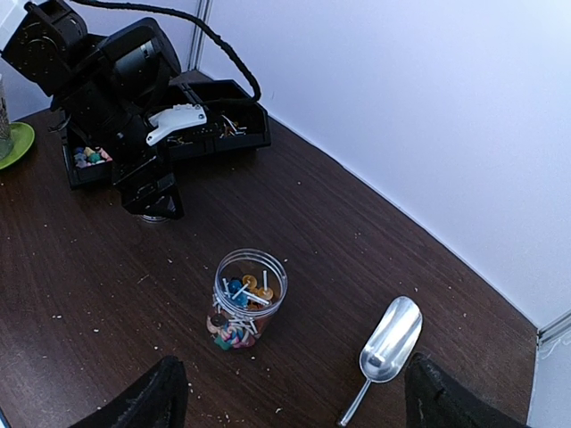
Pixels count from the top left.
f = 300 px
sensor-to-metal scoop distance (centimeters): 32.3
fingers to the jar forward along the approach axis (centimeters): 17.6
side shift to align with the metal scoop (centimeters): right by 11.4
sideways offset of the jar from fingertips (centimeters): left by 4.0
